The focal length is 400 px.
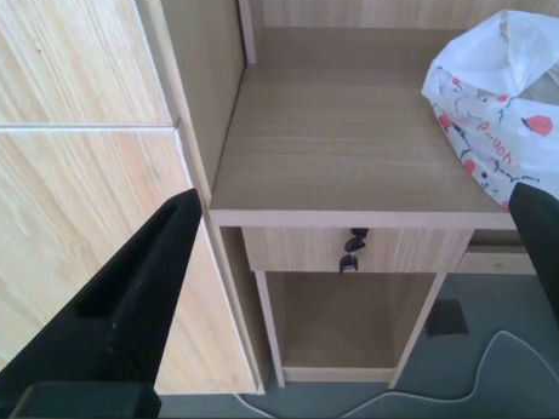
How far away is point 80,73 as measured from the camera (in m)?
0.337

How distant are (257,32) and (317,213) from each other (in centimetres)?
36.8

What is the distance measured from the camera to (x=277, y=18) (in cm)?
72.5

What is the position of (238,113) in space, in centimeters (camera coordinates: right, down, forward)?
(-5.6, -13.2, 56.8)

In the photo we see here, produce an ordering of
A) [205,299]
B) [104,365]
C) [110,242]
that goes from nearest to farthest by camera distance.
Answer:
1. [104,365]
2. [110,242]
3. [205,299]

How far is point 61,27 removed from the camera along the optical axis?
12.22 inches

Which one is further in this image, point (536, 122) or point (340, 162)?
point (340, 162)

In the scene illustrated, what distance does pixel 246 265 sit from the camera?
2.111ft

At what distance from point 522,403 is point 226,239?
87.9cm

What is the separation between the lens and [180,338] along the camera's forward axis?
71.4cm

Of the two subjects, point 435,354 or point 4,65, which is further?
point 435,354

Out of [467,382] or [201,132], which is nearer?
[201,132]

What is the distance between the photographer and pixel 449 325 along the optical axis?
3.424 feet

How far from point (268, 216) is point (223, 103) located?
165mm

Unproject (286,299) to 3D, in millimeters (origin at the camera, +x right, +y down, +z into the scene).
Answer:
(20, 229, 1003)

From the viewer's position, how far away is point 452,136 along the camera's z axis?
1.599 ft

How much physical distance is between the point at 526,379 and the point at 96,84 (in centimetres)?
111.0

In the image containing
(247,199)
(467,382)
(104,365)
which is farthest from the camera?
(467,382)

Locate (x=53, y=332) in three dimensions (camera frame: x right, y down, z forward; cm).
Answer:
(-4.4, 2.4, 8.1)

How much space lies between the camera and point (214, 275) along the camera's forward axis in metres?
0.551

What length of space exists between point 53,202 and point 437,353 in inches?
36.77

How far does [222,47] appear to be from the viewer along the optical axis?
1.643ft

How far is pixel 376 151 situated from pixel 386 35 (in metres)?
0.315
